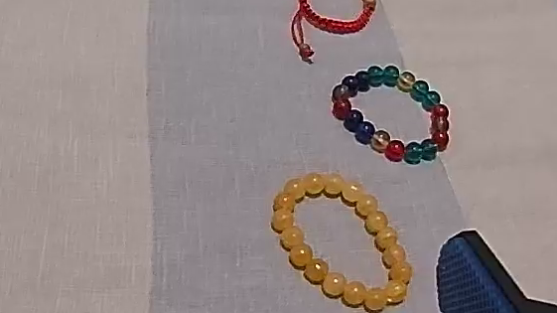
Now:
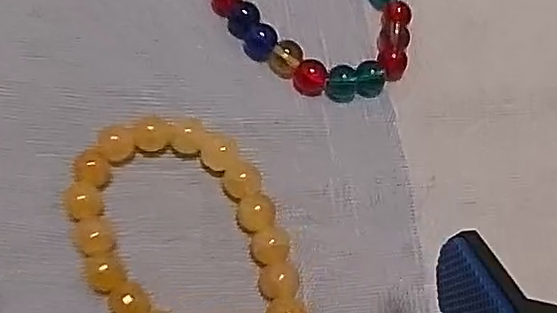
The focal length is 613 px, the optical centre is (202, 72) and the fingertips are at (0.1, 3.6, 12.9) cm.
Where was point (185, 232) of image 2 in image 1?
[339, 235]
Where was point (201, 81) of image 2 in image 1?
[334, 155]
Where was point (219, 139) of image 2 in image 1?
[352, 184]
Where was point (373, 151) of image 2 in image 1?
[436, 188]
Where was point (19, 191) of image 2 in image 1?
[243, 218]
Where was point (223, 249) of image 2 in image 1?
[361, 243]
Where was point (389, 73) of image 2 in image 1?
[439, 145]
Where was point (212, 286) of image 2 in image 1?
[358, 261]
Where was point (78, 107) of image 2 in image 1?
[268, 171]
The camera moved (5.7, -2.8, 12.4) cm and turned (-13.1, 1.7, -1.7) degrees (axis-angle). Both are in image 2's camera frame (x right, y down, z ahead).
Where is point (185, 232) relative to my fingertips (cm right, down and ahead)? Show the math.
Match in image 1: (339, 235)
Lens distortion: small
Corrected for the turn = (339, 235) rotated by (13.1, -1.7, 1.7) degrees = (313, 94)
Shift in y = 94 − 232 = -138 px
Pixels from centre = 94 − 72 = 22 px
Depth = (focal length × move down − pixels from centre × move ahead) ÷ shift = (613 × (-2.8) − 22 × 12.4) ÷ (-138) = (-1716.4 − 272.8) ÷ (-138) = -1989.2 ÷ (-138) = 14.4 cm
Right of the camera = (x − centre x) × depth ÷ focal length = (185 − 202) × 14.4 ÷ 613 = -0.4 cm
Down from the camera = (y − centre y) × depth ÷ focal length = (232 − 72) × 14.4 ÷ 613 = 3.8 cm
Offset = (right, down, depth) − fingertips = (-0.4, 3.8, 14.4) − (0.1, 3.6, 12.9) = (-0.5, 0.2, 1.5) cm
Is that point where the fingertips would close? maybe
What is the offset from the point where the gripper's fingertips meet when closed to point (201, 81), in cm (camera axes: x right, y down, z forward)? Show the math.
Match in image 1: (334, 155)
Lens distortion: small
Corrected for the turn = (334, 155) rotated by (13.1, -1.7, 1.7) degrees = (314, 18)
Shift in x = 314 − 201 = 113 px
Pixels from centre = 314 − 202 = 112 px
Depth = (focal length × move right − pixels from centre × move ahead) ÷ shift = (613 × 5.7 − 112 × 12.4) ÷ 113 = (3494.1 − 1388.8) ÷ 113 = 2105.3 ÷ 113 = 18.6 cm
Right of the camera = (x − centre x) × depth ÷ focal length = (201 − 202) × 18.6 ÷ 613 = 0.0 cm
Down from the camera = (y − centre y) × depth ÷ focal length = (81 − 72) × 18.6 ÷ 613 = 0.3 cm
Offset = (right, down, depth) − fingertips = (0.0, 0.3, 18.6) − (0.1, 3.6, 12.9) = (-0.1, -3.3, 5.7) cm
Is that point where the fingertips would close? no
